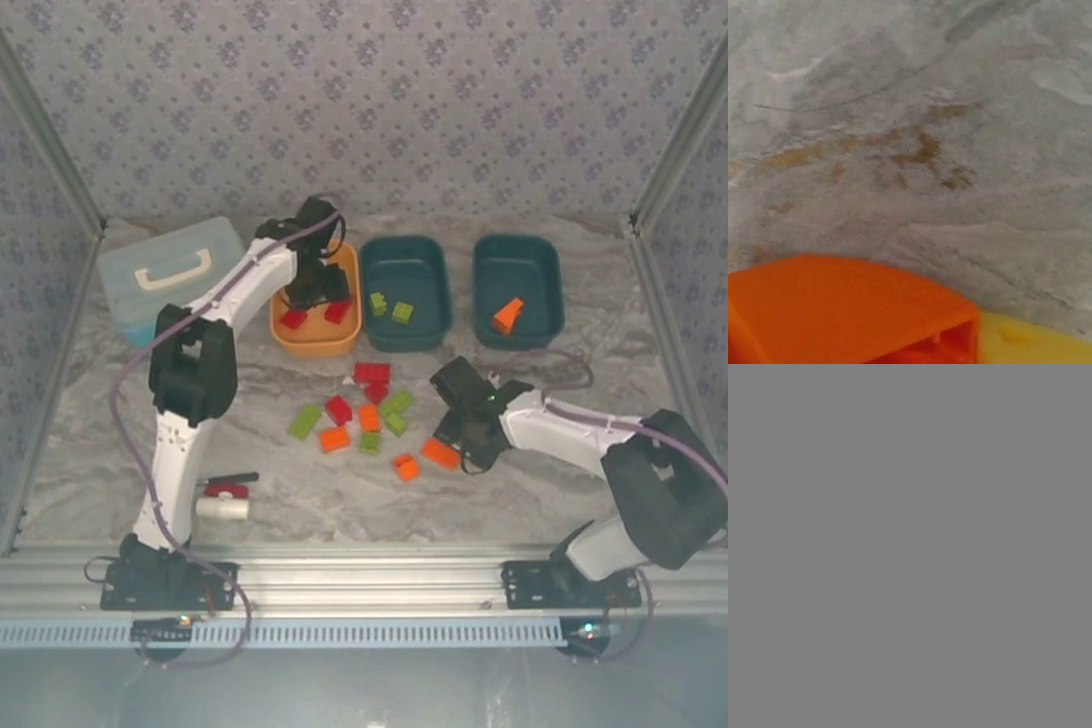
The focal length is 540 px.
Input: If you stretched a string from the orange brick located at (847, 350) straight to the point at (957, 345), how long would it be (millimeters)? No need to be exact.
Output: Approximately 19 mm
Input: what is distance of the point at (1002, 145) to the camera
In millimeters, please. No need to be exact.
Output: Approximately 85 mm
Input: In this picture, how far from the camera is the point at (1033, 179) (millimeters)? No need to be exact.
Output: Approximately 87 mm
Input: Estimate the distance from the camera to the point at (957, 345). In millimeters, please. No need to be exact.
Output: Approximately 86 mm
